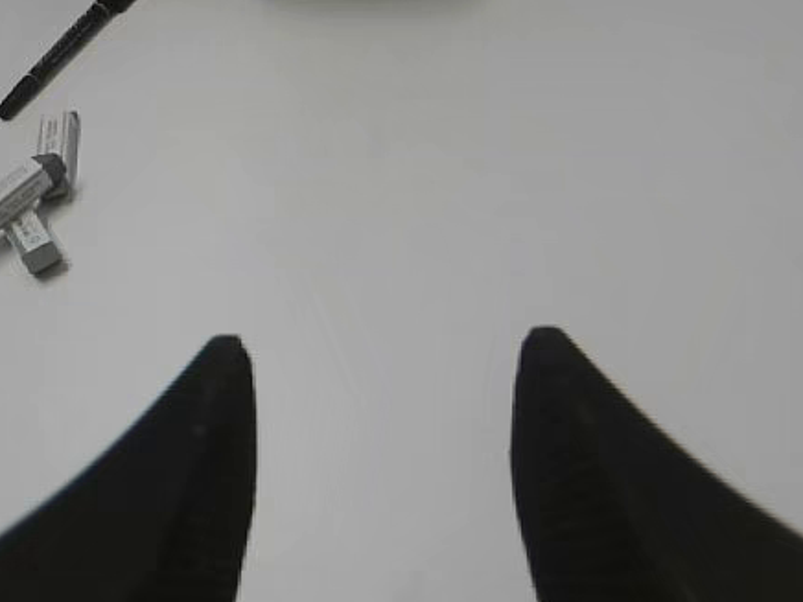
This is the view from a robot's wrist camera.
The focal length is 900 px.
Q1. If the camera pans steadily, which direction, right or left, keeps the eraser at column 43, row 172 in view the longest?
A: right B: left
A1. B

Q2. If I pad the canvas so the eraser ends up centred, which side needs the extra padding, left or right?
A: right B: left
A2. B

